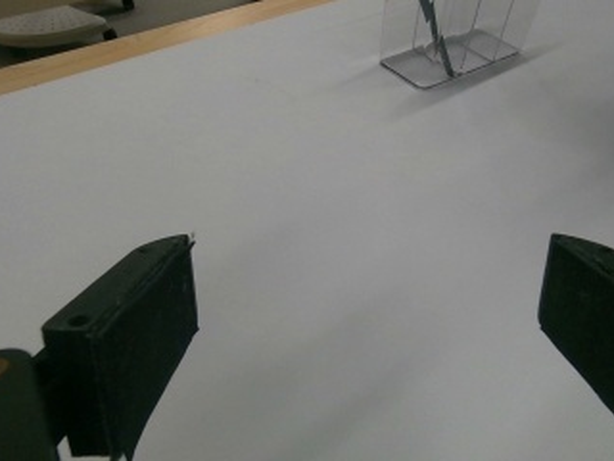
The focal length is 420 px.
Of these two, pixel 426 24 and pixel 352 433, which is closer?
pixel 352 433

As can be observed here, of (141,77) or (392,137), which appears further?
(141,77)

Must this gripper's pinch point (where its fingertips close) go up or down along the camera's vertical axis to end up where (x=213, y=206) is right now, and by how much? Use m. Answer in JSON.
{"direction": "up", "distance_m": 0.022}

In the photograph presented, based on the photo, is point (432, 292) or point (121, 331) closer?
point (121, 331)

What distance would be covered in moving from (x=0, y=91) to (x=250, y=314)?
342 mm

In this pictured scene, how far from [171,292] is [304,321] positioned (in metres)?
0.12

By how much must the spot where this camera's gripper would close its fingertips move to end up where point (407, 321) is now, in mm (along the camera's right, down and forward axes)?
(34, 36, 86)

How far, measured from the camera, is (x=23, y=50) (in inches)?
64.12

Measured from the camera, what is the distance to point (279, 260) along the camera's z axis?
0.23m

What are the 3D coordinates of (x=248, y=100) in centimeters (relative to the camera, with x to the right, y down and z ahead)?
(-4.5, -10.1, 32.8)

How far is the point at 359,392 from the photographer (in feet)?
0.58

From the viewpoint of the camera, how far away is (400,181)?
0.864 ft

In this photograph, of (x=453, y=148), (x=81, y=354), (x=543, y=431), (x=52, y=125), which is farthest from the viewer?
(x=52, y=125)

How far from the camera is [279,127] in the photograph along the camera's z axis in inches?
11.96

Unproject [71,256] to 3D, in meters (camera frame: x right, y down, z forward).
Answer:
(-0.128, 0.014, 0.231)

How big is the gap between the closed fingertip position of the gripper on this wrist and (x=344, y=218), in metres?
0.13

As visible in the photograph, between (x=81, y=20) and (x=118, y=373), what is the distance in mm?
1908

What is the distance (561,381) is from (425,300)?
6.8cm

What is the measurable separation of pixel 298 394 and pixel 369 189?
13.3cm

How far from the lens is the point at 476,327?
195mm

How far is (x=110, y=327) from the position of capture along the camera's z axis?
0.213 feet

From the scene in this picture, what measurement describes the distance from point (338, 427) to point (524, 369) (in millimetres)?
87

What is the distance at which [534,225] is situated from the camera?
236mm

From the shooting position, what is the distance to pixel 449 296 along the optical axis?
20.7cm

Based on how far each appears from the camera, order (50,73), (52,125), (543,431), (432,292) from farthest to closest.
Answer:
(50,73), (52,125), (432,292), (543,431)

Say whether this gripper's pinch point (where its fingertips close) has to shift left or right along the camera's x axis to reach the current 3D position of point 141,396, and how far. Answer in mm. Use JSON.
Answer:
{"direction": "left", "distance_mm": 44}

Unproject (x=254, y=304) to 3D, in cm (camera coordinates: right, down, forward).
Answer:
(-2.6, 3.7, 20.8)
